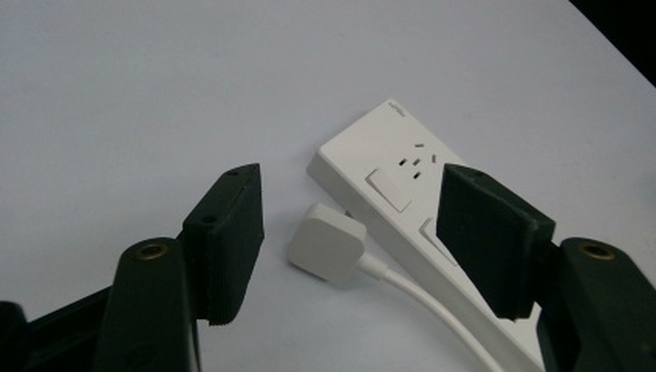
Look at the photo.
Operator: Looking at this photo, would you say the white plug at pixel 328,247 is nearer to the camera than the point at 556,45?
A: No
B: Yes
Robot: B
Operator: Looking at this photo, would you say the point at 399,130 is nearer to the camera than the point at 486,132?
A: Yes
B: No
Robot: A
Operator: Looking at this photo, would you say the point at 132,61 is nearer to the camera than the point at 13,194?
A: No
B: Yes
Robot: A
Operator: Looking at this photo, would you say the point at 427,203 is nearer to the camera than the point at 23,244?
A: No
B: Yes
Robot: A
Operator: How far do you reckon the point at 23,244 is from the white plug at pixel 328,247?
A: 1.4cm
B: 14.3cm
C: 3.0cm
D: 6.6cm
Robot: B
